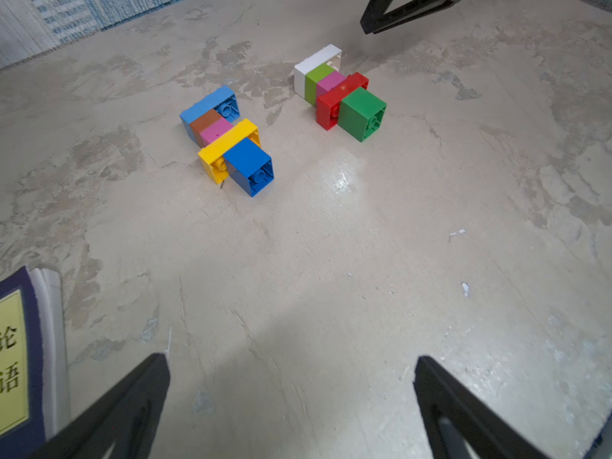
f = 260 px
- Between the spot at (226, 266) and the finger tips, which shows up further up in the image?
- The spot at (226, 266)
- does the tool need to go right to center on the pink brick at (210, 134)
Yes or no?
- No
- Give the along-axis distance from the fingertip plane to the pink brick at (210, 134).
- 20.3 cm
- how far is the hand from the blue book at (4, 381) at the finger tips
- 23.0 cm
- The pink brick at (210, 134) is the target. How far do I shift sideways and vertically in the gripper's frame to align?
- 8.3 cm left and 4.5 cm up
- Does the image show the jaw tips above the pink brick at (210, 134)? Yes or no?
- No
